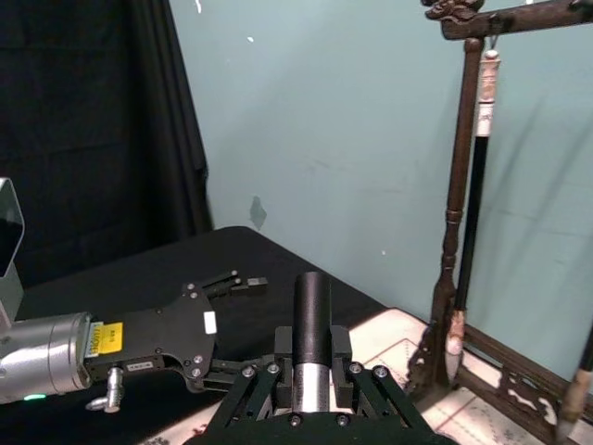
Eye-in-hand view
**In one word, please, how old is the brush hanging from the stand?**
Unknown

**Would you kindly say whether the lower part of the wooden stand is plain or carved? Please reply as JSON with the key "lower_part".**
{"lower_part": "carved"}

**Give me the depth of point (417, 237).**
0.435 m, roughly.

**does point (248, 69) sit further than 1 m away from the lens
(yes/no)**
no

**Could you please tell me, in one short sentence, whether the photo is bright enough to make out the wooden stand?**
Yes, the lighting is bright enough to make out the wooden stand clearly.

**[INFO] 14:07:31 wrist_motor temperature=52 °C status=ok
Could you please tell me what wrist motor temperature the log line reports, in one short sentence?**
The log line reports a wrist motor temperature of 52 °C.

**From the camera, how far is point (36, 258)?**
The camera is 0.741 m from point (36, 258).

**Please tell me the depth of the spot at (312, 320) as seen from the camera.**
Maybe 0.161 m.

